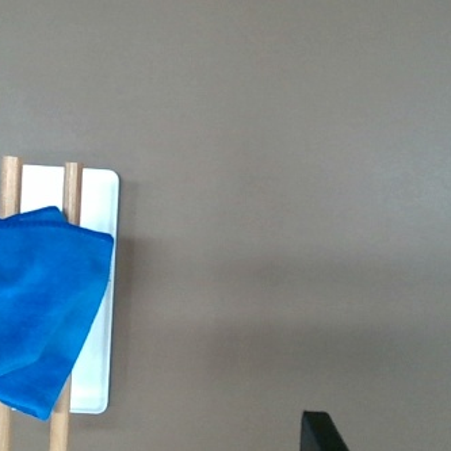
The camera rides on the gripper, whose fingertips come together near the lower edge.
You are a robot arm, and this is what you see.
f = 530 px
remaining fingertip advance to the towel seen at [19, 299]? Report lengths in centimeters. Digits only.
19.2
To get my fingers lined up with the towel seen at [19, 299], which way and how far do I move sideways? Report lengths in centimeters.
9.8 to the left
